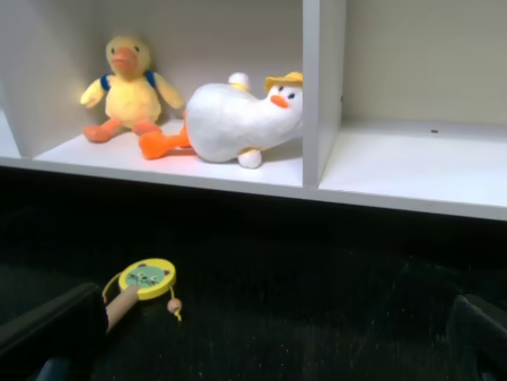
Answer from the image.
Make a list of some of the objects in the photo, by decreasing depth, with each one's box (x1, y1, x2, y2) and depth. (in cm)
yellow duck plush toy: [80, 36, 184, 142], 44.1 cm
white shelf: [34, 120, 303, 191], 36.2 cm
white duck plush toy: [139, 72, 304, 168], 34.1 cm
yellow rattle drum: [103, 259, 182, 332], 33.2 cm

